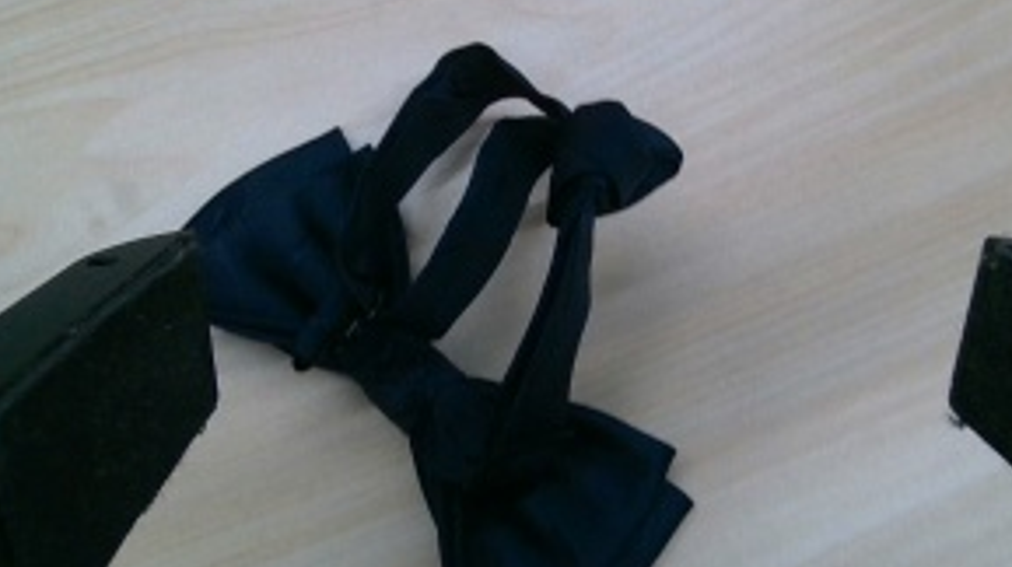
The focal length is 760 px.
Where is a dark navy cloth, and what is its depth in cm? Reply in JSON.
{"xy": [562, 509], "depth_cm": 14.8}
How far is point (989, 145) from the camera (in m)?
0.176
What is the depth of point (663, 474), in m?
0.151
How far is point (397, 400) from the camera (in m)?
0.152
